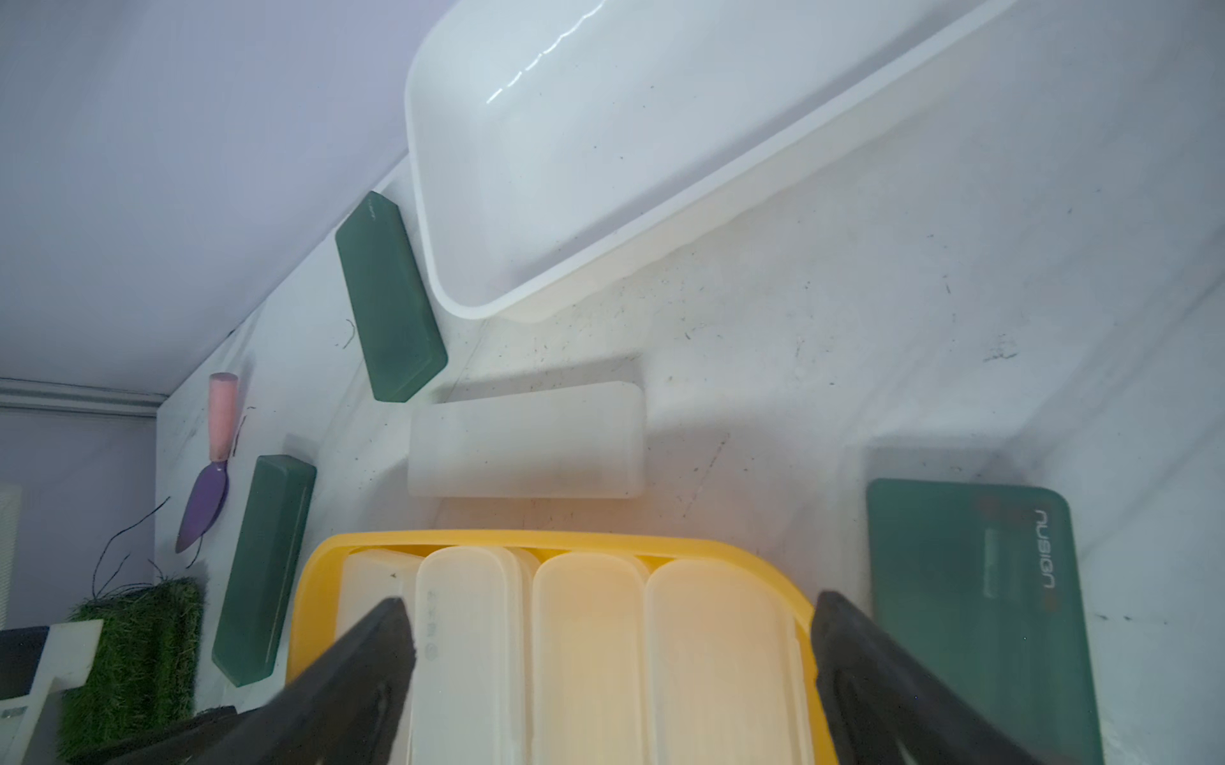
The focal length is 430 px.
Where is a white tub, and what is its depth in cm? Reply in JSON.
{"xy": [606, 123], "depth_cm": 33.1}
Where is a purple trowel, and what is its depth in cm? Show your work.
Location: (206, 500)
Edges: (196, 539), (230, 374)
Apparent span = √((230 - 196)² + (539 - 374)²) = 168 px
True span ≈ 19.4 cm
Distance = focal length × true span / apparent span = 430 × 19.4 / 168 = 49.7 cm
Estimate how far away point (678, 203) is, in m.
0.22
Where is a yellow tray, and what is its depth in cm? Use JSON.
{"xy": [312, 628], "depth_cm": 31.0}
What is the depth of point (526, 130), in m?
0.37
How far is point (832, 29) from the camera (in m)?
0.26
